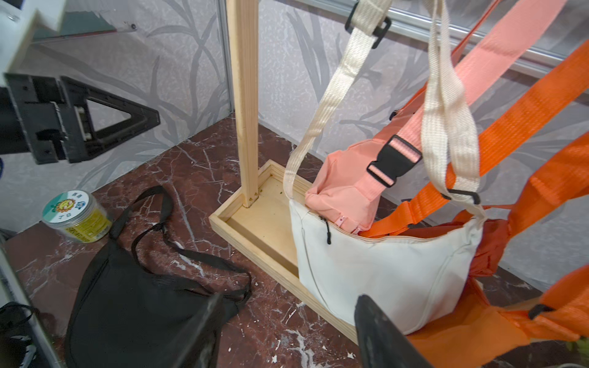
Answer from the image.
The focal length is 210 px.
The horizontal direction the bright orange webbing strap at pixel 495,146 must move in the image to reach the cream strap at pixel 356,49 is left.
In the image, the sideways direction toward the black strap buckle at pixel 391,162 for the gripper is right.
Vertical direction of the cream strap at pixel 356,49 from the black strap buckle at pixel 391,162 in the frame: up
